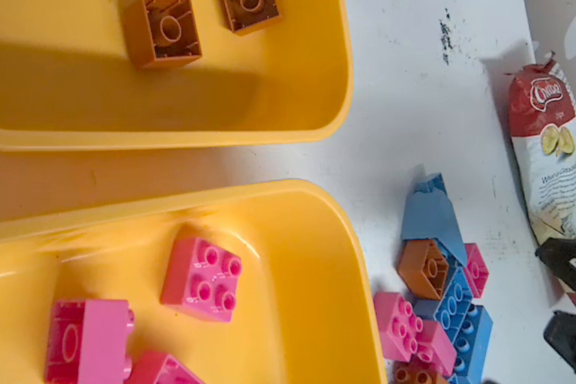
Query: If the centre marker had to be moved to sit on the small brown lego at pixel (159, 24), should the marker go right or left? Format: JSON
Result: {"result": "left"}
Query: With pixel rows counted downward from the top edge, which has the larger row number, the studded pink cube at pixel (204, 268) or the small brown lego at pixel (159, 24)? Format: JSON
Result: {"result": "the studded pink cube"}
